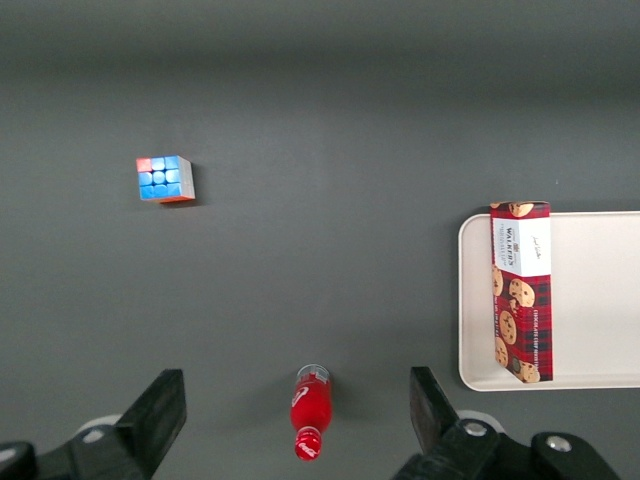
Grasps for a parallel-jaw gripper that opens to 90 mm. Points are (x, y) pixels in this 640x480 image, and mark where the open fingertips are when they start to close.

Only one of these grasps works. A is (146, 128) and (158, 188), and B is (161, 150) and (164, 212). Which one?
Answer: B

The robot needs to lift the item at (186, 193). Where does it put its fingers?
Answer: [[160, 207], [178, 152]]

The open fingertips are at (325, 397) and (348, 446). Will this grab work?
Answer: No

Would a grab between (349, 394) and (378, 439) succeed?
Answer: No

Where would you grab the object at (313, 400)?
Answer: [[281, 433], [333, 424]]

